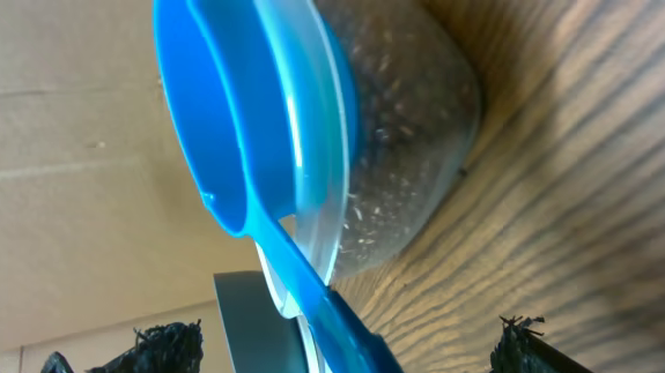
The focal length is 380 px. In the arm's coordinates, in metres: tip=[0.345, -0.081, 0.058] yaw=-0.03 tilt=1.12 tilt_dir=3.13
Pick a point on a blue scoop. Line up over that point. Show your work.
Blue scoop: at (251, 102)
Where the gripper would land: (553, 270)
Error right in the image ≈ -0.052 m
Error up in the image ≈ 0.052 m
Image right, in the arm's axes = (cos(yaw), sin(yaw)) = (cos(-0.03), sin(-0.03)) = (1.000, -0.030)
Image up, in the arm's axes = (-sin(yaw), cos(yaw)) = (0.030, 1.000)
Move = error right · image right + error up · image up = -0.052 · (1.000, -0.030) + 0.052 · (0.030, 1.000) = (-0.050, 0.054) m
New position = tip + move = (0.345, -0.081) + (-0.050, 0.054) = (0.295, -0.027) m
Length of the move = √((-0.050)² + 0.054²) = 0.074 m
Lined up to begin with (within 0.02 m)? 0.074 ≥ 0.02, so no
